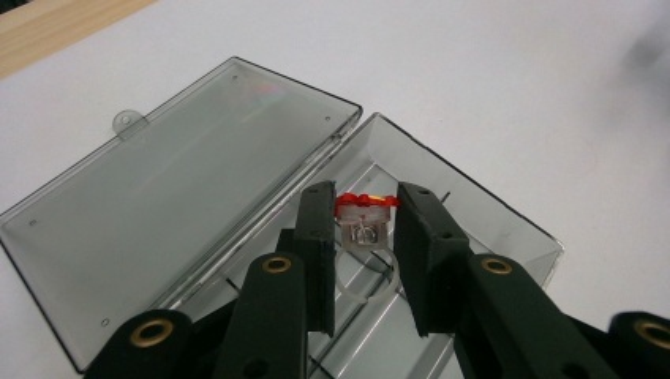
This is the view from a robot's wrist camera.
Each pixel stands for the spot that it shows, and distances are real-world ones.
The distance of pixel (618, 202) from pixel (114, 136) is about 0.348m.
Along the camera's viewing axis, pixel (463, 302) is 0.074m out.
Pixel (49, 46) lies at a distance from pixel (89, 150) of about 0.101m.
The camera is separated from pixel (618, 202) by 0.240m.
The real-world distance between pixel (33, 179) and pixel (68, 117) is approximately 0.047m.
The camera is separated from pixel (68, 117) by 0.229m.
Relative to the camera, pixel (114, 136) sits at a depth of 0.223m.
Relative to the camera, pixel (49, 46) sits at a depth of 0.252m.
